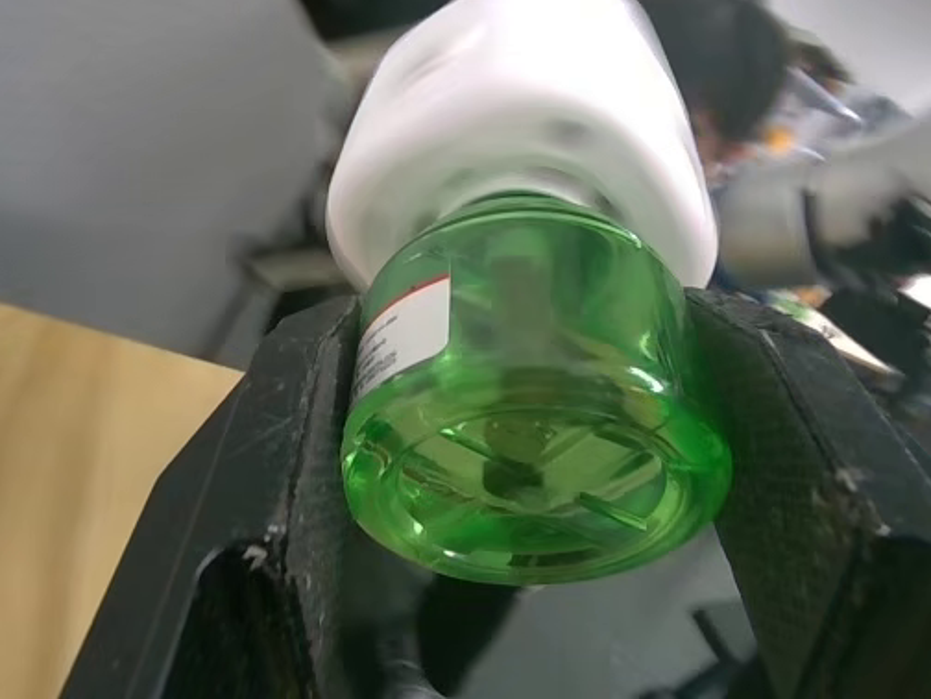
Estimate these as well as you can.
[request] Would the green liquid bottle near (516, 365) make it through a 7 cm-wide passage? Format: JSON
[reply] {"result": true}
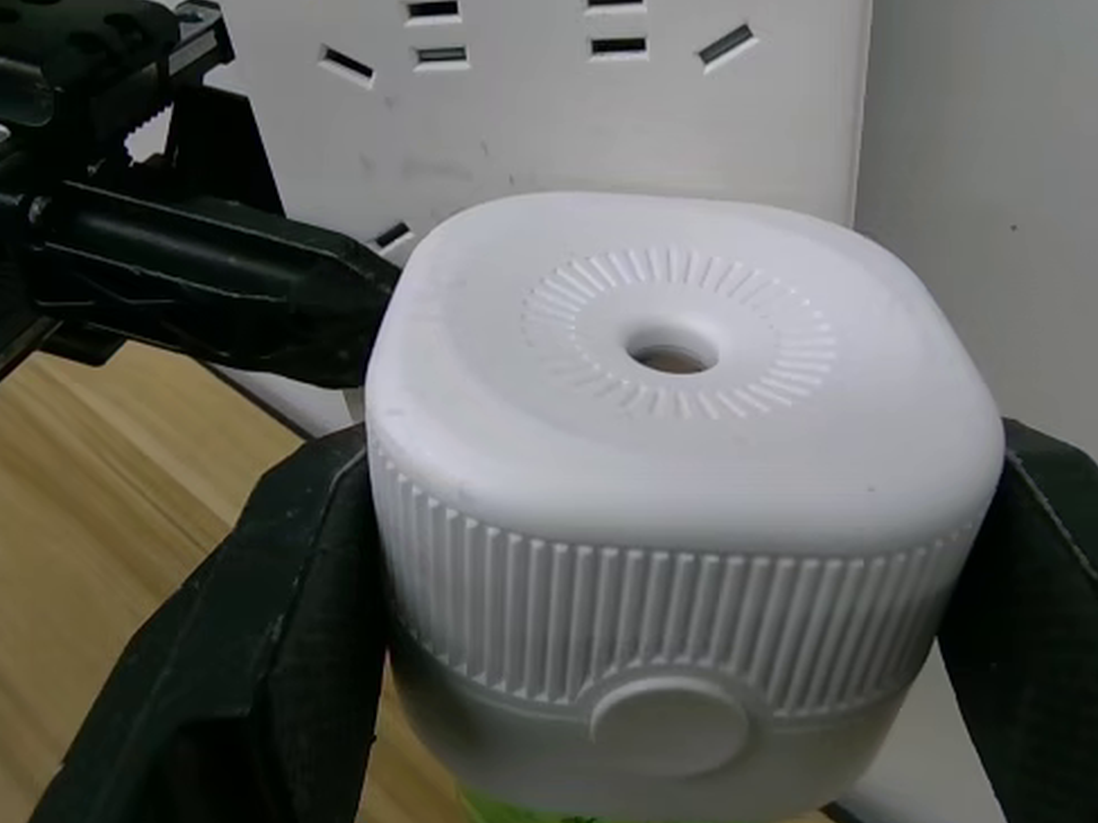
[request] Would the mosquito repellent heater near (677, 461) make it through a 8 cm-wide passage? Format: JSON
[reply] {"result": true}
